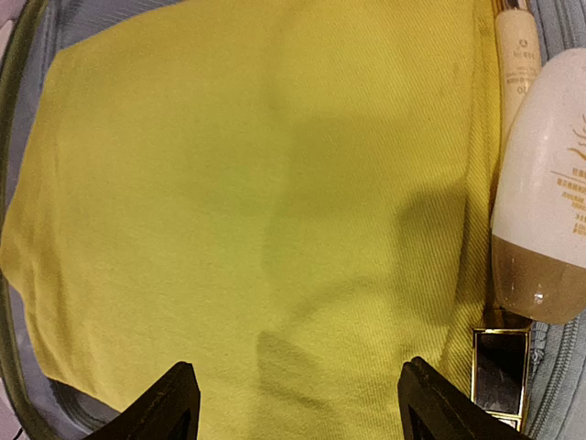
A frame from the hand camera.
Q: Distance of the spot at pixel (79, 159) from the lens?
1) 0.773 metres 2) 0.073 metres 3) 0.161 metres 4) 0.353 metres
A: 3)
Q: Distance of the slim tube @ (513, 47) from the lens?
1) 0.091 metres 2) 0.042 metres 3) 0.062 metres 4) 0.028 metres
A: 1)
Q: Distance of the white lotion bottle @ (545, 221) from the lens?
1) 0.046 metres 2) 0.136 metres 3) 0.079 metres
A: 3)
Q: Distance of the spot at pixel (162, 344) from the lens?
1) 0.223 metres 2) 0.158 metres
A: 2)
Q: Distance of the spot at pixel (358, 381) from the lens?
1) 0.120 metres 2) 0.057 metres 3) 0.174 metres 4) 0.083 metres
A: 1)
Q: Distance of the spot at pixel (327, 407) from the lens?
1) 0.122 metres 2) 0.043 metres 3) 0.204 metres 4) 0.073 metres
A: 1)
